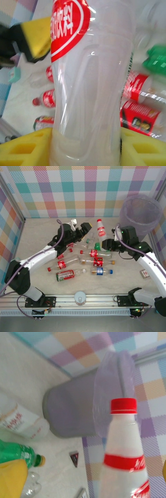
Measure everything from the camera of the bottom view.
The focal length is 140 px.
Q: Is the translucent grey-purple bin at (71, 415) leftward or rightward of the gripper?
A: Left
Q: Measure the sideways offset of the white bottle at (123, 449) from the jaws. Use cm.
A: 3.0 centimeters right
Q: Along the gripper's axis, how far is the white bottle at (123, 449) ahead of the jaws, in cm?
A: Roughly 4.1 centimeters
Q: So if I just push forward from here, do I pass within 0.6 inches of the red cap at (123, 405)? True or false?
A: False
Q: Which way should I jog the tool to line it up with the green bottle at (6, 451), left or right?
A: Left
